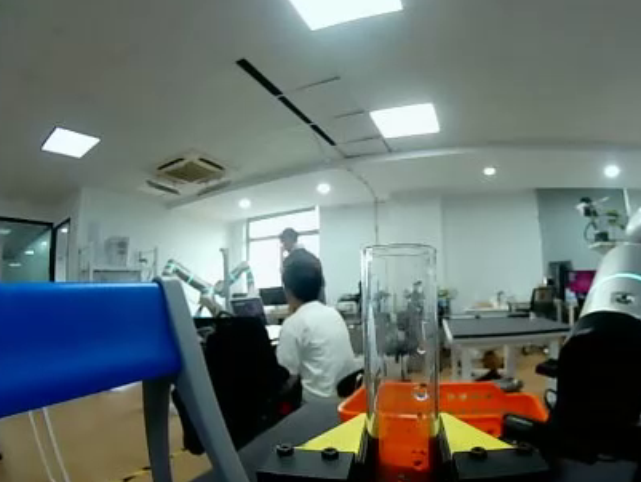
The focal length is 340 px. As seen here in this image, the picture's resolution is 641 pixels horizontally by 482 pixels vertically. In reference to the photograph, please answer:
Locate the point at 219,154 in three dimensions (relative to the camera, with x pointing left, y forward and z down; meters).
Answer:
(1.198, 3.760, -1.010)

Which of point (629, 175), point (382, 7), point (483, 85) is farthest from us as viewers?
point (629, 175)

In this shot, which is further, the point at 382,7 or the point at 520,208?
the point at 520,208

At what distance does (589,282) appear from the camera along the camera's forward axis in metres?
3.731

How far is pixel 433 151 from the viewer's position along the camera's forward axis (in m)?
3.648

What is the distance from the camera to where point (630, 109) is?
205.1 centimetres

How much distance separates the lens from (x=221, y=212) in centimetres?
578.8

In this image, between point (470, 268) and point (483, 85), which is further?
point (470, 268)

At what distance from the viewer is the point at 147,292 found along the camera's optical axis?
228mm

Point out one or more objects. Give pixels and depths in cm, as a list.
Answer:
- test tube (400, 372): 7.9 cm

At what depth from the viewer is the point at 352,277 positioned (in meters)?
5.411

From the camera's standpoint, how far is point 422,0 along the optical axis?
159.4 cm

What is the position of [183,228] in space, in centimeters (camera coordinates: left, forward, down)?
(228.4, 529.6, -26.8)

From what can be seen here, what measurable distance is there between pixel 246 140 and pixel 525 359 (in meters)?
4.046

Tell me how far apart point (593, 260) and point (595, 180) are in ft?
4.208

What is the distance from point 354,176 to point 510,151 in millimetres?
2021

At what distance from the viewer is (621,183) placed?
365.1 cm

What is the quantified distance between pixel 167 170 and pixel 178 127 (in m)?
1.100
